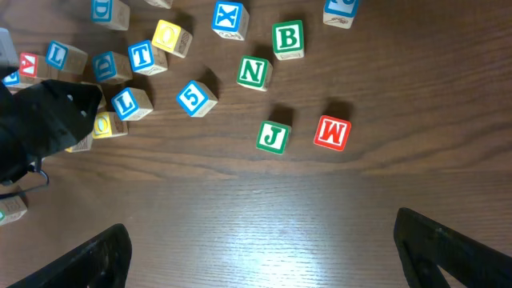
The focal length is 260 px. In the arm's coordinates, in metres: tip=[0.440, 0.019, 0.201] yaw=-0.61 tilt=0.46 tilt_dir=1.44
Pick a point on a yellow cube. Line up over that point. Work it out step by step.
Yellow cube: at (171, 38)
Where the gripper would land: (295, 168)
Gap right in the picture ~ -0.135 m
Gap up in the picture ~ 0.146 m
Picture right, in the arm's axes = (cos(yaw), sin(yaw)) = (cos(-0.61), sin(-0.61)) = (0.820, -0.573)
Picture up, in the arm's axes = (-sin(yaw), cos(yaw)) = (0.573, 0.820)
Move = gap right * picture right + gap up * picture up = -0.135 * (0.820, -0.573) + 0.146 * (0.573, 0.820) = (-0.027, 0.197) m
New position = tip + move = (0.440, 0.019) + (-0.027, 0.197) = (0.413, 0.216) m
Distance to move = sqrt((-0.027)**2 + 0.197**2) = 0.199 m
Lined up before the move (within 0.02 m)? 0.199 >= 0.02, so no
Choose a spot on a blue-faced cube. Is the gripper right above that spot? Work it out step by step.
Blue-faced cube: at (230, 22)
Where the gripper would land: (295, 168)
Gap right in the picture ~ -0.066 m
Gap up in the picture ~ 0.157 m
Picture right, in the arm's axes = (cos(yaw), sin(yaw)) = (cos(-0.61), sin(-0.61)) = (0.820, -0.573)
Picture up, in the arm's axes = (-sin(yaw), cos(yaw)) = (0.573, 0.820)
Move = gap right * picture right + gap up * picture up = -0.066 * (0.820, -0.573) + 0.157 * (0.573, 0.820) = (0.036, 0.167) m
New position = tip + move = (0.440, 0.019) + (0.036, 0.167) = (0.476, 0.186) m
Distance to move = sqrt(0.036**2 + 0.167**2) = 0.171 m
Lined up (within 0.02 m)? 0.171 >= 0.02, so no
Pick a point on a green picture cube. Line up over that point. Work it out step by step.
Green picture cube: at (286, 30)
Where the gripper would land: (295, 168)
Gap right in the picture ~ -0.006 m
Gap up in the picture ~ 0.143 m
Picture right, in the arm's axes = (cos(yaw), sin(yaw)) = (cos(-0.61), sin(-0.61)) = (0.820, -0.573)
Picture up, in the arm's axes = (-sin(yaw), cos(yaw)) = (0.573, 0.820)
Move = gap right * picture right + gap up * picture up = -0.006 * (0.820, -0.573) + 0.143 * (0.573, 0.820) = (0.077, 0.121) m
New position = tip + move = (0.440, 0.019) + (0.077, 0.121) = (0.517, 0.140) m
Distance to move = sqrt(0.077**2 + 0.121**2) = 0.143 m
Lined up before the move (within 0.02 m)? 0.143 >= 0.02, so no
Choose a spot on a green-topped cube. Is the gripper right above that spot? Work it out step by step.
Green-topped cube: at (254, 70)
Where the gripper would land: (295, 168)
Gap right in the picture ~ -0.039 m
Gap up in the picture ~ 0.105 m
Picture right, in the arm's axes = (cos(yaw), sin(yaw)) = (cos(-0.61), sin(-0.61)) = (0.820, -0.573)
Picture up, in the arm's axes = (-sin(yaw), cos(yaw)) = (0.573, 0.820)
Move = gap right * picture right + gap up * picture up = -0.039 * (0.820, -0.573) + 0.105 * (0.573, 0.820) = (0.028, 0.108) m
New position = tip + move = (0.440, 0.019) + (0.028, 0.108) = (0.468, 0.127) m
Distance to move = sqrt(0.028**2 + 0.108**2) = 0.112 m
Lined up (within 0.02 m)? 0.112 >= 0.02, so no
